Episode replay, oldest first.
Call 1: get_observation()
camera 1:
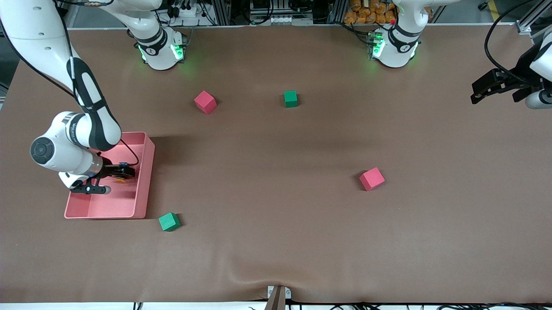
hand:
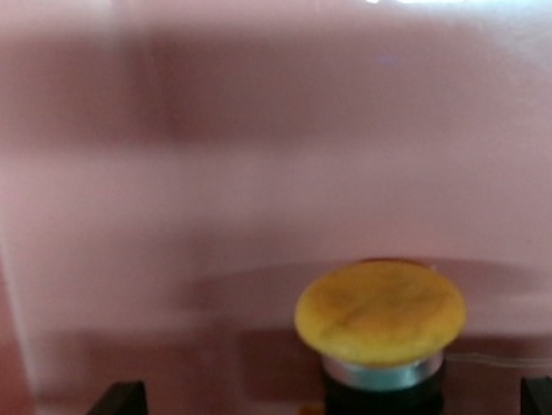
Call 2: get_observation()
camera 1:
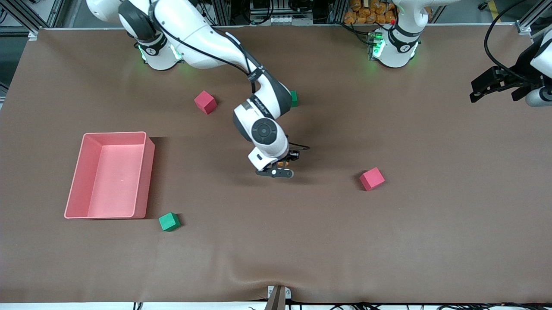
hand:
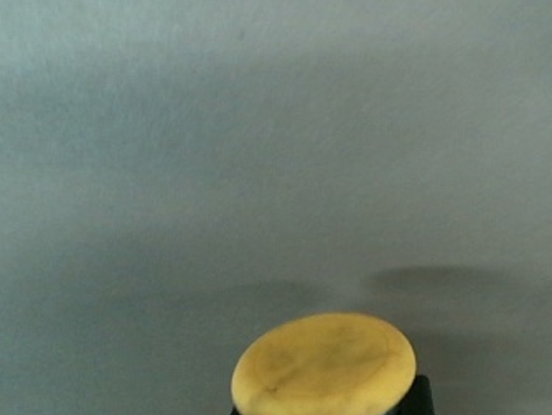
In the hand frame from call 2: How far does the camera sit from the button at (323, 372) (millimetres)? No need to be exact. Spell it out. One hundred thirty-six millimetres.
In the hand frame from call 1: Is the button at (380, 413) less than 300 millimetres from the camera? Yes.
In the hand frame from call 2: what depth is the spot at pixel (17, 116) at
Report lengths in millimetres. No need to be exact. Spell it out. One hundred ninety-four millimetres.
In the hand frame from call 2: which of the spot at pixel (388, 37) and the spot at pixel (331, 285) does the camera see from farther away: The spot at pixel (331, 285).
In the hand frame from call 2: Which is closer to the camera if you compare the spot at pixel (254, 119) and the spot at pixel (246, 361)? The spot at pixel (246, 361).
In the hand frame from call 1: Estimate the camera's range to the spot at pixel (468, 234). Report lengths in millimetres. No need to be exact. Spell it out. One hundred fifty-three millimetres.
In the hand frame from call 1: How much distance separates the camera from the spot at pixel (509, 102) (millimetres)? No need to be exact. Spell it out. One hundred forty-three millimetres.
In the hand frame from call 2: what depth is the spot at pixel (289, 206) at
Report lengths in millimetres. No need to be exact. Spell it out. One hundred seventy-nine millimetres.
